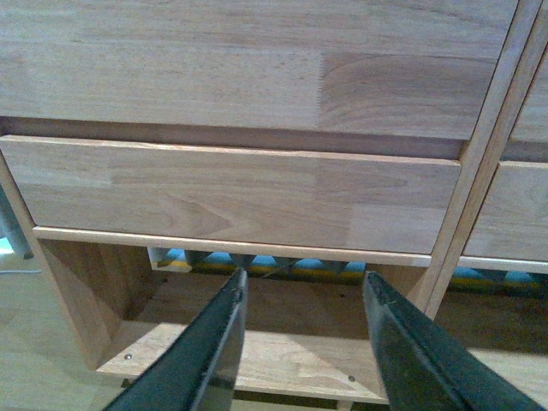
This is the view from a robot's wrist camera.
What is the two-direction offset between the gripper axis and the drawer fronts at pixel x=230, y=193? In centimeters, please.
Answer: You'd move 6.1 cm to the left and 12.4 cm down.
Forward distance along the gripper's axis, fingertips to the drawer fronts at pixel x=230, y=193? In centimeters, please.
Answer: It's 29.7 cm.
